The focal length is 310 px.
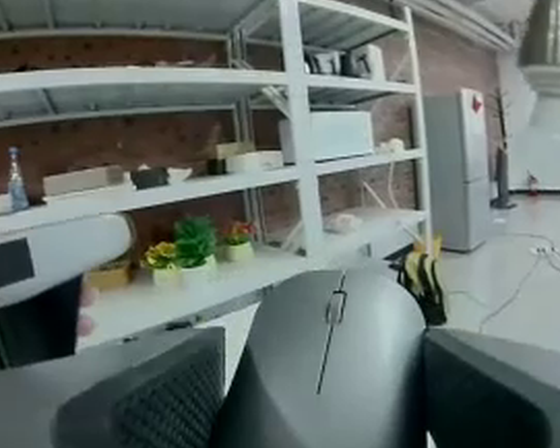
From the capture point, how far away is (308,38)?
75.26 inches

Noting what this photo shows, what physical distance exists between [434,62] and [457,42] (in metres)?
0.912

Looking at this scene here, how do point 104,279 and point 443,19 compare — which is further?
point 443,19

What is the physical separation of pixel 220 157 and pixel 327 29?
1.095 m

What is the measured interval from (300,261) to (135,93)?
3.406ft

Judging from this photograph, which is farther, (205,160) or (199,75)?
(205,160)

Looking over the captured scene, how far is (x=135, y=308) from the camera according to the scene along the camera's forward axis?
120.8 centimetres

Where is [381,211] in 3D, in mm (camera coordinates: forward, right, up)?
(2225, 735, 79)

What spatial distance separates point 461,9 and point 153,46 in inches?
134.04

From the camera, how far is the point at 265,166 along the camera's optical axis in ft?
4.816

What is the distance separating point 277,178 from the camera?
1.347m

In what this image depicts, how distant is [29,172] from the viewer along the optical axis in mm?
1375

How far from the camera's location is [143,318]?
113.0 cm

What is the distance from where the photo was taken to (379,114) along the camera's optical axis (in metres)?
2.729

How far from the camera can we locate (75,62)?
1.384 metres

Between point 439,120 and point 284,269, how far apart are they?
2.218 meters

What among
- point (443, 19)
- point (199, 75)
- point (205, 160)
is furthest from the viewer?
point (443, 19)

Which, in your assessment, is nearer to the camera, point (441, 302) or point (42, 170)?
point (42, 170)

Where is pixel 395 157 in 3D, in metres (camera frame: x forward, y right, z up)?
(1.789, 0.696, 0.390)

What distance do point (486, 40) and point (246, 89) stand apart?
4743mm

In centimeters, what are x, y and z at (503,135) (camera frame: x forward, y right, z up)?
(422.4, 360.8, 136.9)

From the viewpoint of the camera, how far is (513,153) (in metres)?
4.528

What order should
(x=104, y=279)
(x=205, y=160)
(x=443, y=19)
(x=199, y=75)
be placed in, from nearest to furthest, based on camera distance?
(x=199, y=75)
(x=104, y=279)
(x=205, y=160)
(x=443, y=19)
